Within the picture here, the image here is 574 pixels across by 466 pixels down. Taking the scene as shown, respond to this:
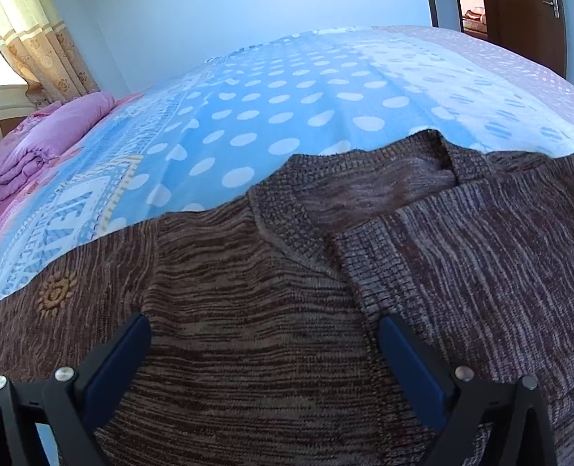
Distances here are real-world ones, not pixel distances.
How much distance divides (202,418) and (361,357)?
2.98 inches

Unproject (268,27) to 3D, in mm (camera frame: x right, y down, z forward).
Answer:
(-89, -1442, 1513)

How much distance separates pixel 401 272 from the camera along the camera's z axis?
0.124 metres

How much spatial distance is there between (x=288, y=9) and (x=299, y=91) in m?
1.716

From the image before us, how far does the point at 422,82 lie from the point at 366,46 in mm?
317

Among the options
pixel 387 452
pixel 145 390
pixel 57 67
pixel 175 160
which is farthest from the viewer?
pixel 57 67

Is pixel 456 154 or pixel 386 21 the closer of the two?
pixel 456 154

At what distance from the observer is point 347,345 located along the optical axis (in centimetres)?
10.9

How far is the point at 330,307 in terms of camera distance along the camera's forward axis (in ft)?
0.403

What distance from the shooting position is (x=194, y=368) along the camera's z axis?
0.384ft

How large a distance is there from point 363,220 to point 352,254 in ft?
0.080

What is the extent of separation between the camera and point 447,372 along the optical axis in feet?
0.215

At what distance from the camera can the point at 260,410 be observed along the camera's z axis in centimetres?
9.8

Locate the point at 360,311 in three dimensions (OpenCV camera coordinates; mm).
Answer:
(34, 35, 117)

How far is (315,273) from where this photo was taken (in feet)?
0.450

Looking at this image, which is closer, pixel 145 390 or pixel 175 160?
pixel 145 390

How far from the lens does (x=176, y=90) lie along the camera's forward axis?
621 millimetres

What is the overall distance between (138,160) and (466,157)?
36.7 cm

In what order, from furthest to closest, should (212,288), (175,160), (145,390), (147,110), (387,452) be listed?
1. (147,110)
2. (175,160)
3. (212,288)
4. (145,390)
5. (387,452)

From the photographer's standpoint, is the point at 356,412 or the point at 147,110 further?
the point at 147,110

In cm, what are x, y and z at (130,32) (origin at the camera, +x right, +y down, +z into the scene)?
(-113.6, -154.3, 140.1)

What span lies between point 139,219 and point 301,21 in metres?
1.948

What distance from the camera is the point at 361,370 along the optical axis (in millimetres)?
99
